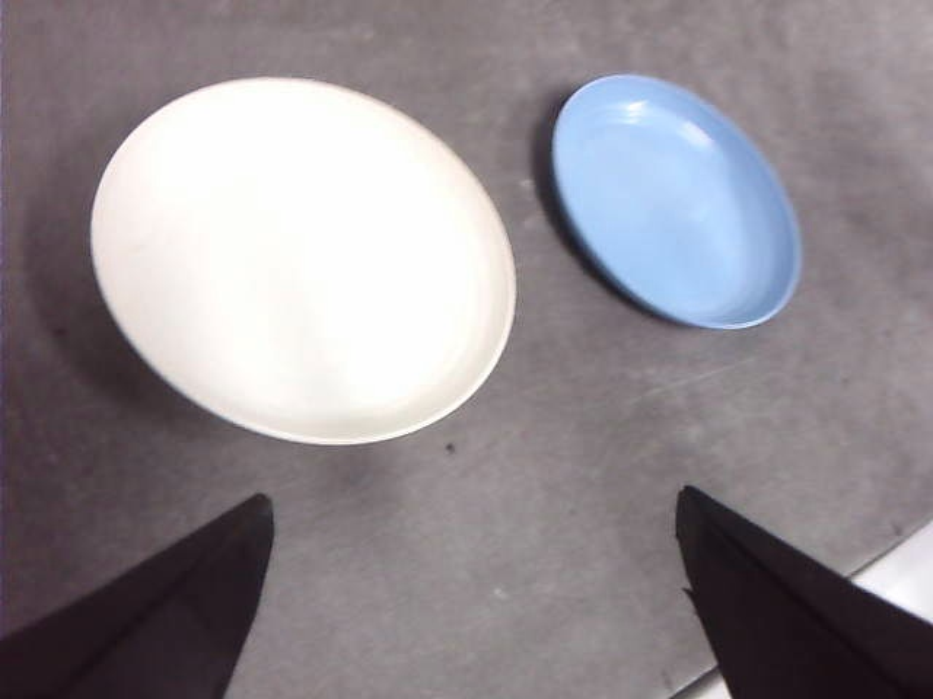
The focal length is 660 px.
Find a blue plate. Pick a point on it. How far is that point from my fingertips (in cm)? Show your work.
Where the fingertips would meet: at (482, 509), depth: about 12.3 cm
Blue plate: at (677, 201), depth: about 47.7 cm
Forward = object depth - fingertip depth = 47.7 - 12.3 = 35.4 cm
Right of the fingertips: about 14.2 cm
Down from the fingertips: about -13.7 cm
Distance = sqrt(forward^2 + right^2 + down^2) = sqrt(35.4^2 + 14.2^2 + (-13.7)^2) = 40.5 cm
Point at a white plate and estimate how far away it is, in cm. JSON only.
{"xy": [303, 261], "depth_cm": 34.2}
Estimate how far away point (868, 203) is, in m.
0.584
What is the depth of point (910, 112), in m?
0.689
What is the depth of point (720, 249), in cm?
47.6
